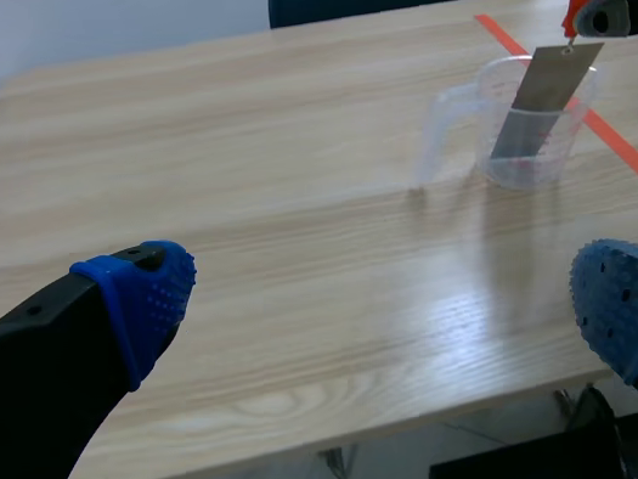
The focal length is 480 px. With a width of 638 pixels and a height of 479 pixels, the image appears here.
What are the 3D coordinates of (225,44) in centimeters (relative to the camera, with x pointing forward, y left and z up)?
(67.0, 12.9, 27.1)

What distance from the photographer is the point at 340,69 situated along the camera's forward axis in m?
0.59

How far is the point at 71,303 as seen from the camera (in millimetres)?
81

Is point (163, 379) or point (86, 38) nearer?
point (163, 379)

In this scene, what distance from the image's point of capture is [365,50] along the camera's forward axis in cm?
61.8

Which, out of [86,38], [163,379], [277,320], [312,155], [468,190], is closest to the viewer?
[163,379]

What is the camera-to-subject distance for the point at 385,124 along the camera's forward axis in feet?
1.63

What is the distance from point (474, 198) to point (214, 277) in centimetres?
22.6

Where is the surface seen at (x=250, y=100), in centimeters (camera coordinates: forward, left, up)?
(55.7, 7.8, 16.1)

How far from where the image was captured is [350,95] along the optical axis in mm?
543

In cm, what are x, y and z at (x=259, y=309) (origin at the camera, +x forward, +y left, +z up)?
(35.0, 4.3, -5.1)

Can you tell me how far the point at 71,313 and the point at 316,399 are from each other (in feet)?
0.78

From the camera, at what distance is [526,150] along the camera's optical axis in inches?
14.52

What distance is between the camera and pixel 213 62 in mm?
634

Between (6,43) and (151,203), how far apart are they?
392 mm

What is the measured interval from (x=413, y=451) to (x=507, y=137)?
0.79 metres

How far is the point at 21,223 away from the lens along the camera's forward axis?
443 millimetres

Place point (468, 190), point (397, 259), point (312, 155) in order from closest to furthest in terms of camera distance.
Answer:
point (397, 259)
point (468, 190)
point (312, 155)

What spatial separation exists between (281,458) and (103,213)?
11.08 inches

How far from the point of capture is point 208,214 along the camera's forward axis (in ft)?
1.40

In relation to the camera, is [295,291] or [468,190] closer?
[295,291]

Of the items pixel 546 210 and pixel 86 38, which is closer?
pixel 546 210

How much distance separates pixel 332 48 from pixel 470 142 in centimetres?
26.8
